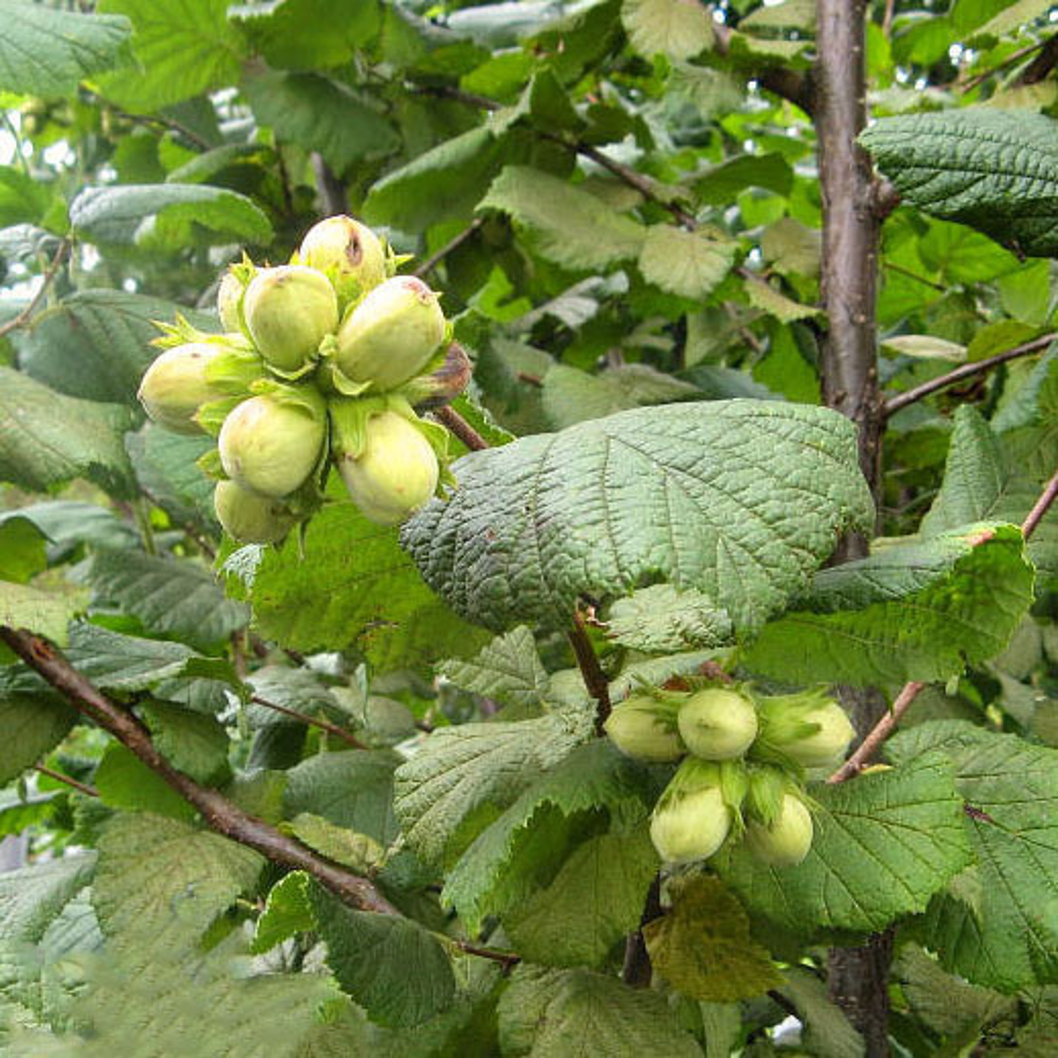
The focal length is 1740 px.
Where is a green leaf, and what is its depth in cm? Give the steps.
Position in the image: (628, 470)
Edge pixels: (411, 548), (860, 478)
Size in pixels = √((860 - 411)² + (548 - 478)²) = 454 px
True size ≈ 8.6 cm
Depth = focal length × true size / size in pixels = 1740 × 8.6 / 454 = 33.0 cm
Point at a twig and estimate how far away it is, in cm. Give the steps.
Position in the image: (591, 670)
Edge pixels: (574, 611), (601, 734)
Size in pixels = √((601 - 574)² + (734 - 611)²) = 126 px
True size ≈ 2.7 cm
Depth = focal length × true size / size in pixels = 1740 × 2.7 / 126 = 37.3 cm
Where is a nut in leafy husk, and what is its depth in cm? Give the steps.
Position in the image: (391, 335)
Edge pixels: (350, 380), (429, 289)
Size in pixels = √((429 - 350)² + (380 - 289)²) = 121 px
True size ≈ 2.2 cm
Depth = focal length × true size / size in pixels = 1740 × 2.2 / 121 = 31.6 cm
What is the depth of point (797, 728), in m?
0.36
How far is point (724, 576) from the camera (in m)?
0.32
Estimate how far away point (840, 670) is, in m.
0.39
